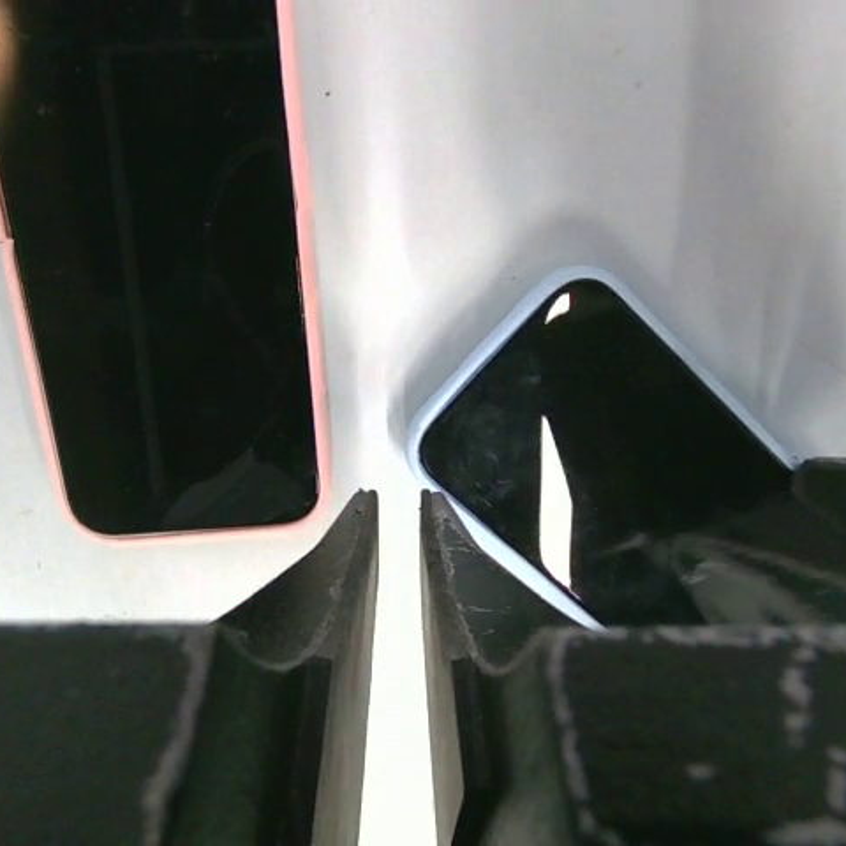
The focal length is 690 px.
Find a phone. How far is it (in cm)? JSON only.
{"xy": [140, 122], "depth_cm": 16.4}
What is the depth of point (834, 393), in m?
0.204
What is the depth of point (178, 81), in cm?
16.1
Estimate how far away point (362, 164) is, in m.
0.179
